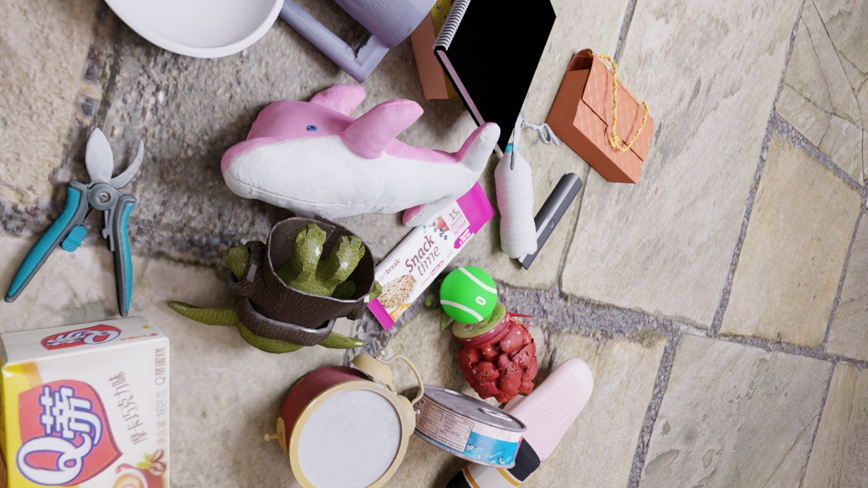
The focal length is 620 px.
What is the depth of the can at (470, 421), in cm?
70.0
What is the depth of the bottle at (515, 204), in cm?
74.5
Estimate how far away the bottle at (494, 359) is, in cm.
75.0
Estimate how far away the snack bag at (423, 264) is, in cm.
69.3
